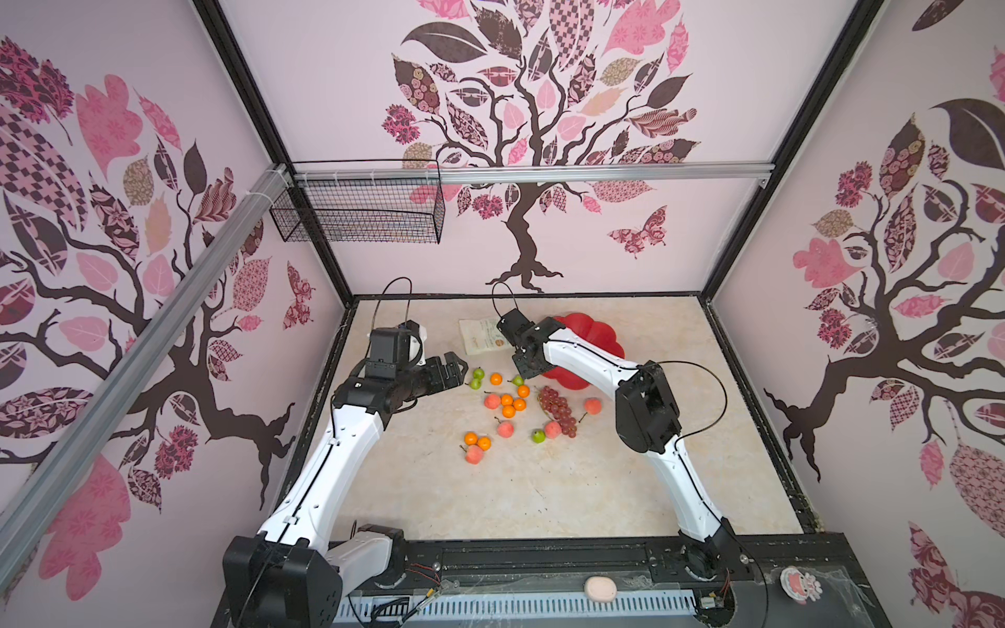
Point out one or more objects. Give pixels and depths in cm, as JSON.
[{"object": "pink fake peach", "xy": [505, 429], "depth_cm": 90.6}, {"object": "black wire basket", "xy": [305, 216], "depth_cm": 97.5}, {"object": "pink fake peach", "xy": [474, 455], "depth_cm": 86.7}]
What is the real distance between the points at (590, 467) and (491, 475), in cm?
23.1
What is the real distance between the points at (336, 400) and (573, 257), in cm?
85.1
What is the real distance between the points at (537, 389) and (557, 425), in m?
0.112
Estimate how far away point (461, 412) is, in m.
0.977
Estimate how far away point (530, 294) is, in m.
1.252
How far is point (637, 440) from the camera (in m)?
0.606
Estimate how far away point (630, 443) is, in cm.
63.1
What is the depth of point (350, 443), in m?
0.484
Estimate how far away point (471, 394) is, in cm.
100.8
